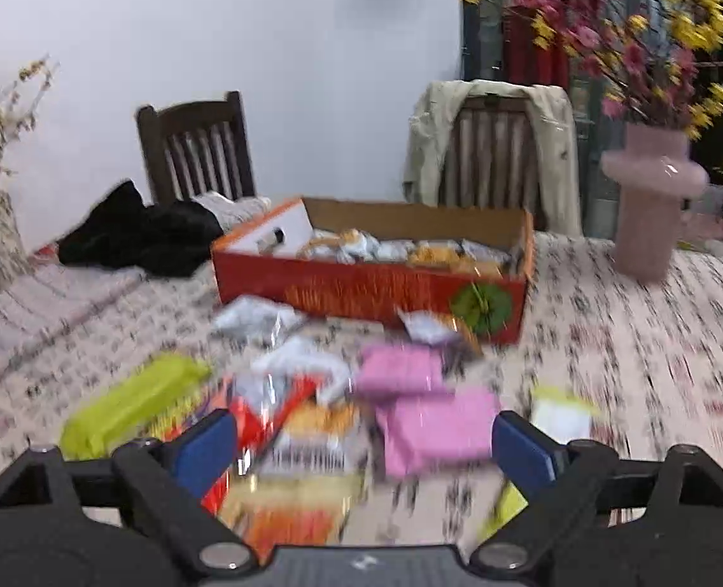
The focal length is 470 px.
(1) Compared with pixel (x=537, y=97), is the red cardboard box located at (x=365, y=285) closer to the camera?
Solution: Yes.
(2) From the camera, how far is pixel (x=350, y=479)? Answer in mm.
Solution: That's 269mm.
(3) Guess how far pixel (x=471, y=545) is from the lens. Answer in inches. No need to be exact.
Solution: It's about 9in away.
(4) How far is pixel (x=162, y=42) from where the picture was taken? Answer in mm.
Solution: About 995mm from the camera.
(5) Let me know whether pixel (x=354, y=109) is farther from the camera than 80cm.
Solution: Yes.
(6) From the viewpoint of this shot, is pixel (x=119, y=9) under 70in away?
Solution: Yes.
